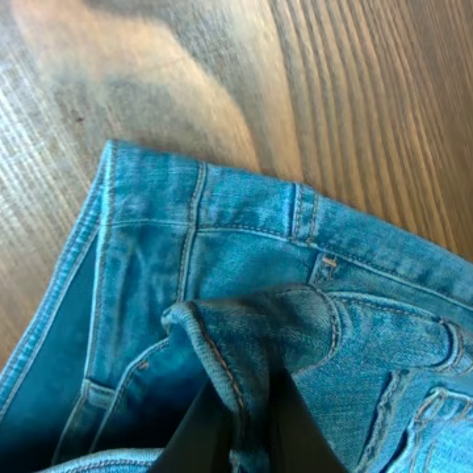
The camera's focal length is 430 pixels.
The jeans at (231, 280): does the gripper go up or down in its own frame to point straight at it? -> down
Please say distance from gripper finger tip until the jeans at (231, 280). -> 9.6 cm
